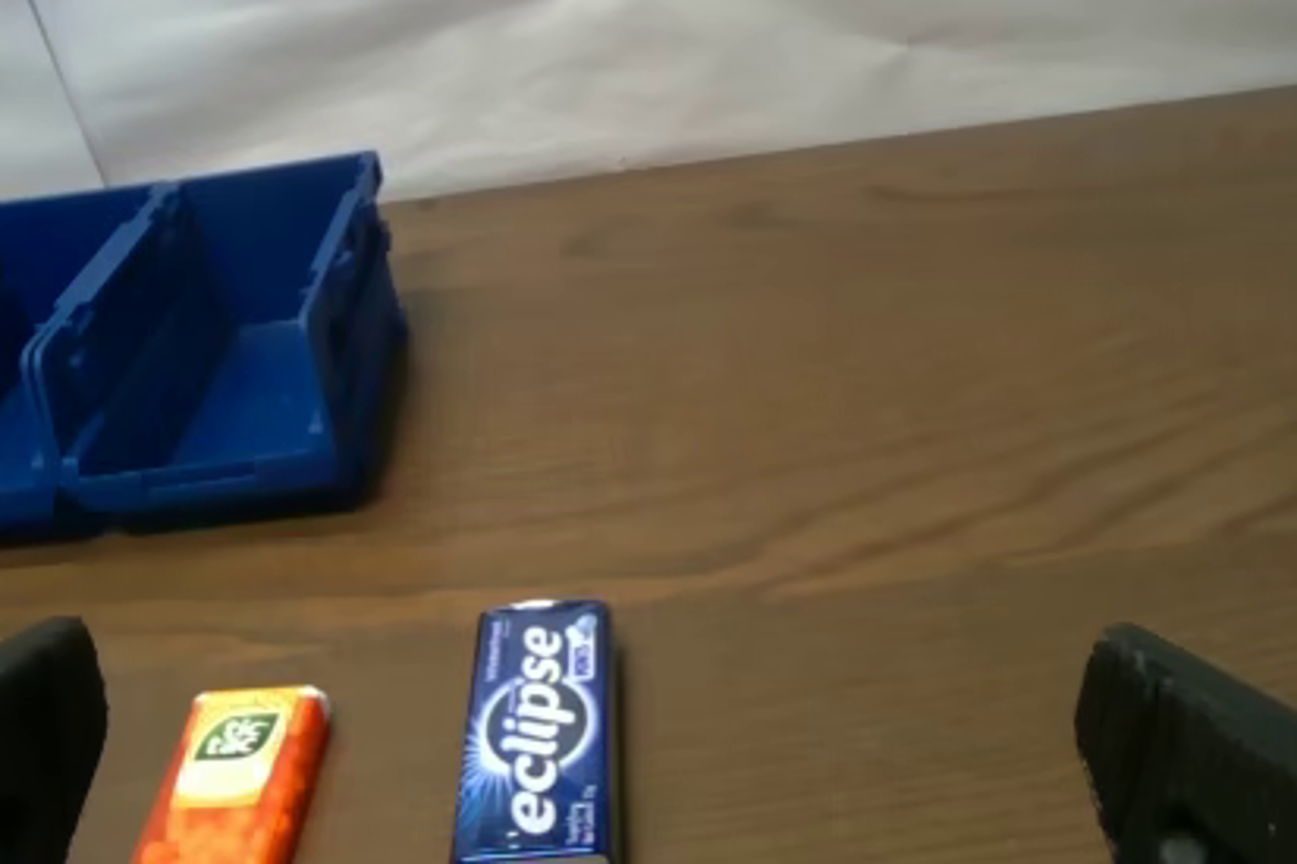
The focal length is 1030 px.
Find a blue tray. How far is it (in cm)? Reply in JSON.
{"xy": [45, 366], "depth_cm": 35.3}
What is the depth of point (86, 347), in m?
0.375
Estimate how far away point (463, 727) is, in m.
0.297
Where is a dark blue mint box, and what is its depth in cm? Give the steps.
Position in the image: (538, 787)
Edge pixels: (466, 732), (617, 729)
Apparent size = √((617 - 466)² + (732 - 729)²) = 151 px
Actual size ≈ 3.9 cm
Depth = focal length × actual size / apparent size = 1030 × 3.9 / 151 = 26.6 cm
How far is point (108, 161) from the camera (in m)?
0.607
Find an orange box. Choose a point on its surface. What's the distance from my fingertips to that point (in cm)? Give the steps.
Where the fingertips would meet: at (603, 624), depth ≈ 9.9 cm
Orange box: at (224, 818), depth ≈ 26.3 cm
Forward = object depth - fingertip depth = 26.3 - 9.9 = 16.4 cm
Right of the fingertips ≈ -9.7 cm
Down from the fingertips ≈ 10.1 cm
Total distance = √(forward² + right² + down²) = √(16.4² + (-9.7)² + 10.1²) = 21.6 cm
